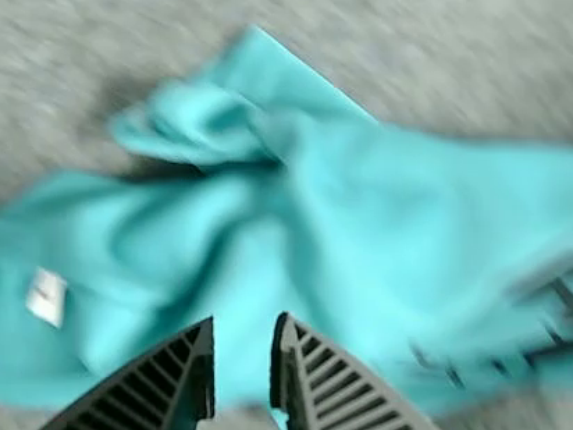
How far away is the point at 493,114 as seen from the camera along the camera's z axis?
250 millimetres

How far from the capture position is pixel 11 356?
21.5 cm

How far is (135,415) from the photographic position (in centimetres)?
9.7

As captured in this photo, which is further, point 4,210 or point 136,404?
point 4,210

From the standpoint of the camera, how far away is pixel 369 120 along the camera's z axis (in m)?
0.238

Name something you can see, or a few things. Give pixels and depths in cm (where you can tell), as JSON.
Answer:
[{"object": "teal shirt", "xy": [355, 228]}, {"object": "white tag", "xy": [45, 297], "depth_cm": 21.4}]

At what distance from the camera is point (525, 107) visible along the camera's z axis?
0.252 metres

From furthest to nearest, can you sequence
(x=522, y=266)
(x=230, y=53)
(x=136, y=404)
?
(x=230, y=53) → (x=522, y=266) → (x=136, y=404)

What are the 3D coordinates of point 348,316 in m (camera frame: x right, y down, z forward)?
(0.020, 0.033, 0.206)

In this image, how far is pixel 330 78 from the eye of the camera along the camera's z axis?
0.809ft

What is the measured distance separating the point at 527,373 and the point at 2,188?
0.199 metres

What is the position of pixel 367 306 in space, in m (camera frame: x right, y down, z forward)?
(0.027, 0.030, 0.208)

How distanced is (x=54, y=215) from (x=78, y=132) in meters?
0.035

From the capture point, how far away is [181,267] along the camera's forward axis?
206 mm

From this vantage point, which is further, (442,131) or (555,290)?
(442,131)

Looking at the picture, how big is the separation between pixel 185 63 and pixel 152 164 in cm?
4.2

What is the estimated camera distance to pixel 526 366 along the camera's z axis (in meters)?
0.221

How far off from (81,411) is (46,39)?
181 millimetres
